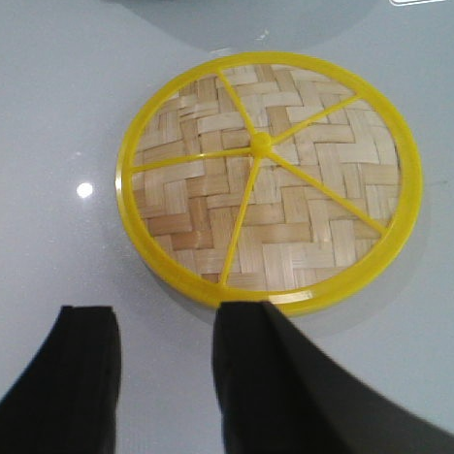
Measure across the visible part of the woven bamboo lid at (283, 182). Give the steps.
Physical size ≈ 21.6 cm
Endpoints: (118, 168), (420, 195)
Size in pixels = √((420 − 118)² + (195 − 168)²) = 303 px
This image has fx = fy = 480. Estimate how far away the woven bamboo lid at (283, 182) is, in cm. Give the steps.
Depth = focal length × physical size ÷ size in pixels = 480 × 21.6 ÷ 303 = 34.2 cm
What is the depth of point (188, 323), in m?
0.33
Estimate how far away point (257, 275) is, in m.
0.32
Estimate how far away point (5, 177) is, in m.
0.41
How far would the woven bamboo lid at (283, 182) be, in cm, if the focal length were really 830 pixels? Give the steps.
Depth = focal length × physical size ÷ size in pixels = 830 × 21.6 ÷ 303 = 59.2 cm
